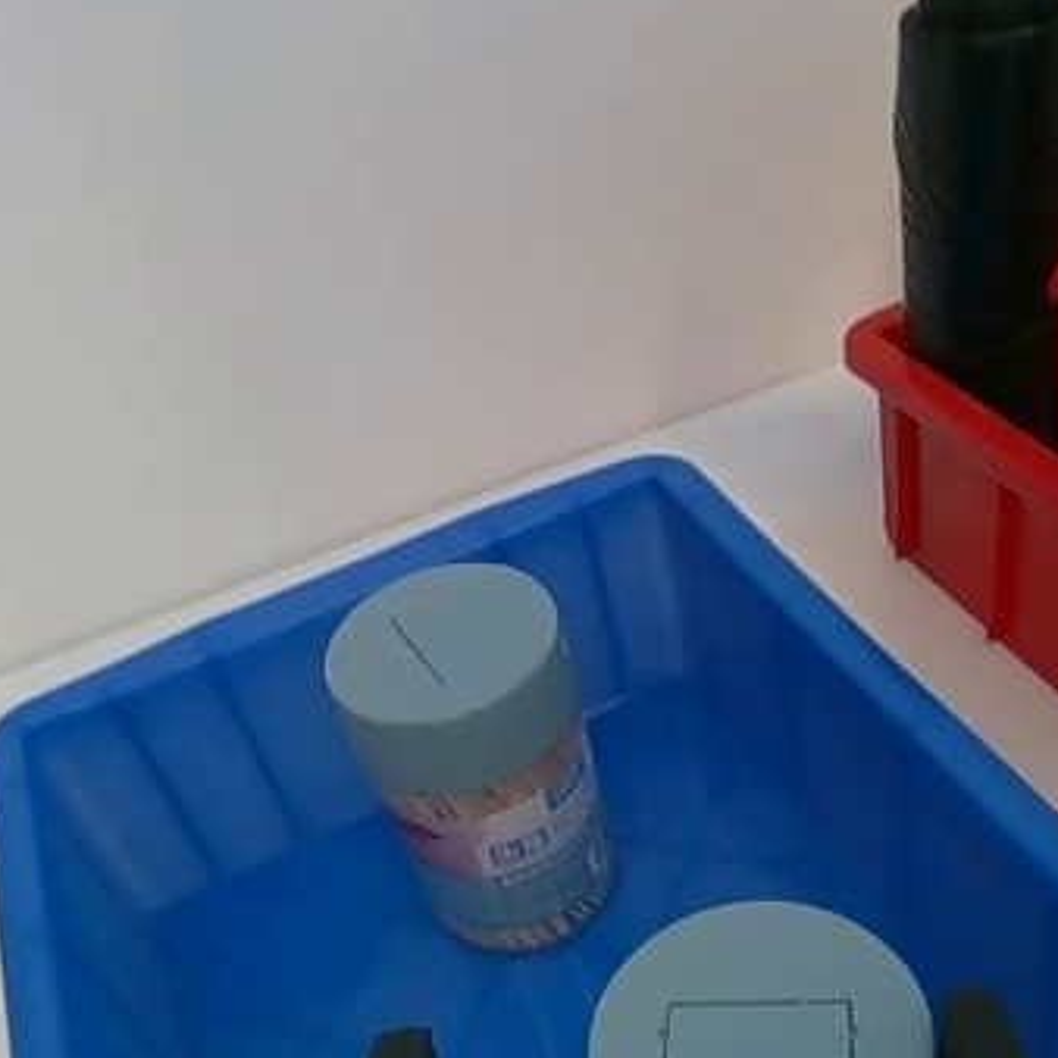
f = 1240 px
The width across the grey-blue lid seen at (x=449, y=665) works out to 4.5 centimeters.
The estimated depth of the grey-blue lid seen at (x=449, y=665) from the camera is 24.4 centimeters.
